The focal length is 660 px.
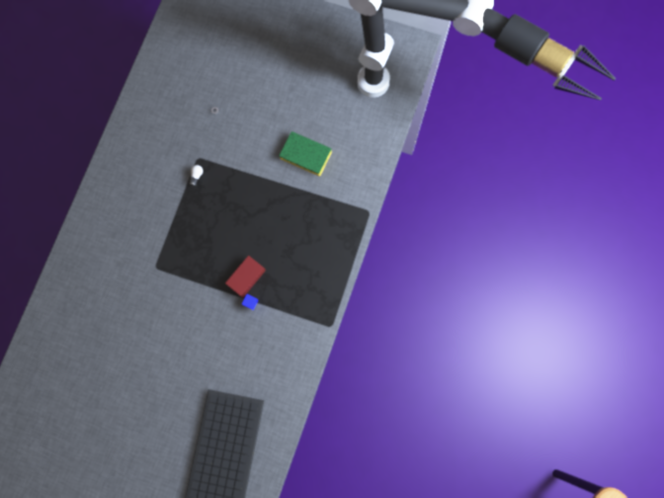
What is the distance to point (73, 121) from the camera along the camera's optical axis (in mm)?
2584

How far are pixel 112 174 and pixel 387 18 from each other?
0.796 metres

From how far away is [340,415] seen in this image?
2.336 m

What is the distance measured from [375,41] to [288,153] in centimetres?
34.3

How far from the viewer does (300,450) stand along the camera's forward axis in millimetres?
2314

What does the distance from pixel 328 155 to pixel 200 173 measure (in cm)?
31.4

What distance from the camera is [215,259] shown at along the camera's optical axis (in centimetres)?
157.0

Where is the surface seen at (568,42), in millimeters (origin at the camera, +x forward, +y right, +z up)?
(2606, 914, 797)

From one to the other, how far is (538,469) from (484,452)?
185mm

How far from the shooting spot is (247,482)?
145.5 centimetres

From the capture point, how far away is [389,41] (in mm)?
1478

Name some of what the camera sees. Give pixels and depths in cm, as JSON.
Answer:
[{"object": "sponge", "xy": [305, 153], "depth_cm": 159.5}, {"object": "block", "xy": [245, 276], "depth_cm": 153.0}]

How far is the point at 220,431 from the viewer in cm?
147.6

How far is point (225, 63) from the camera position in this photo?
5.491 feet

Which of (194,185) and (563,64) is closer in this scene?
(563,64)

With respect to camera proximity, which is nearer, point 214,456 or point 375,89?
point 214,456

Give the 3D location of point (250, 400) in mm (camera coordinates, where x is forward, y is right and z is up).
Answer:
(1489, -185, -343)

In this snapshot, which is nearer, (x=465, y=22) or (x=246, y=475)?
(x=465, y=22)
